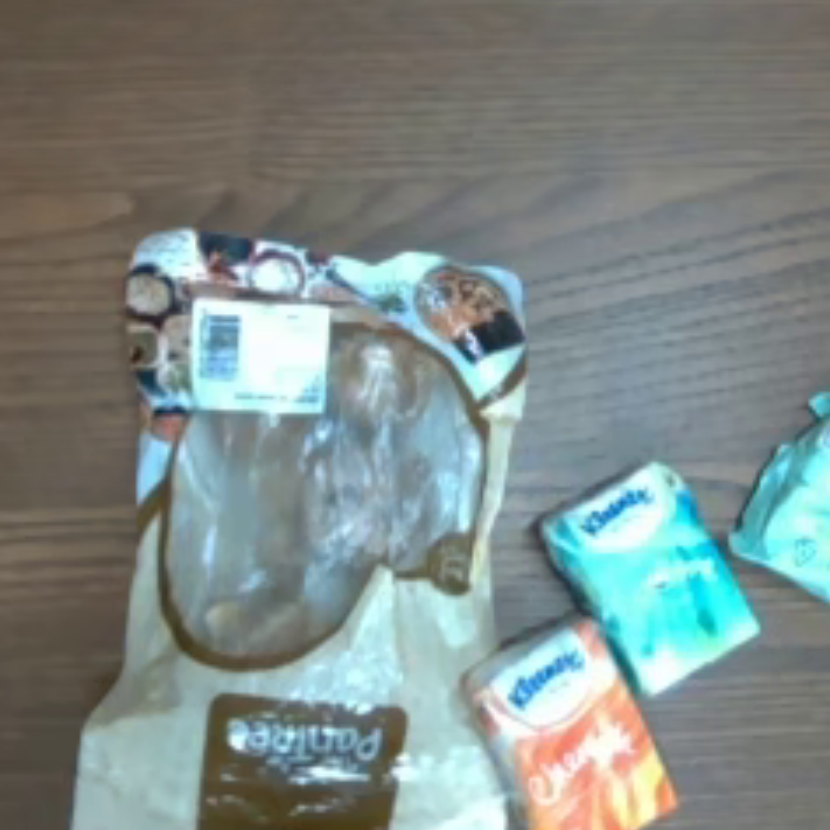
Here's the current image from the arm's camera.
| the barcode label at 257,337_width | 4.7 cm |
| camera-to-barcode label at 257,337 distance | 41.0 cm |
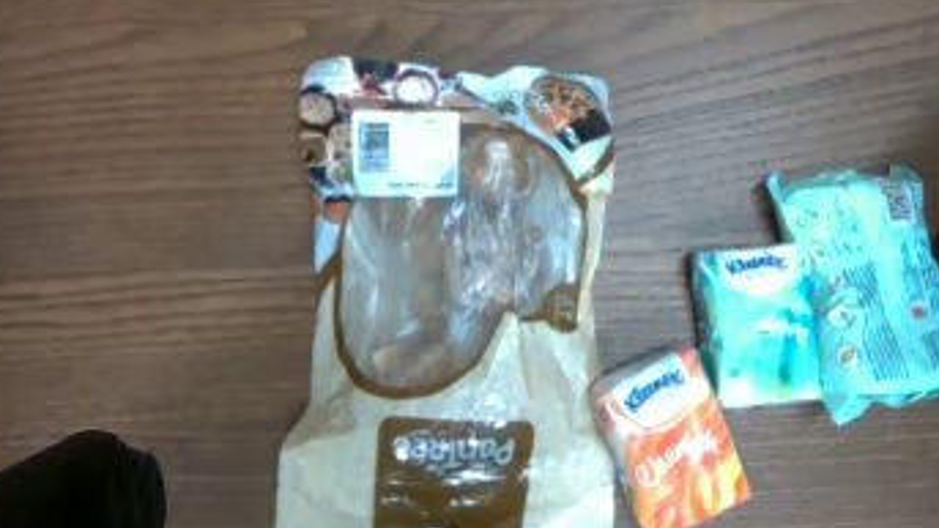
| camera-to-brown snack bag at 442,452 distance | 39.7 cm |
